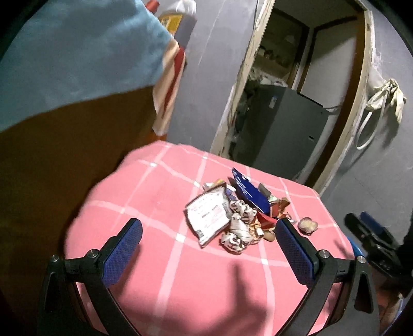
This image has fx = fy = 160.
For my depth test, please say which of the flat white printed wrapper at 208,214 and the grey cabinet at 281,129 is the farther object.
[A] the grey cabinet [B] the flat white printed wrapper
[A]
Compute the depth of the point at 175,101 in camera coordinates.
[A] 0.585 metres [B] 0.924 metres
[A]
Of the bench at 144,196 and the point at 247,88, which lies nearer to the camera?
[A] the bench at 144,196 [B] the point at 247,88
[A]
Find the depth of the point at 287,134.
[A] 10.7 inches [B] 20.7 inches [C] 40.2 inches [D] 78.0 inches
[C]
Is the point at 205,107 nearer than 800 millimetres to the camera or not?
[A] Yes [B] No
[A]
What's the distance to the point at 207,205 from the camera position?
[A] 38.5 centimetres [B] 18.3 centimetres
[B]
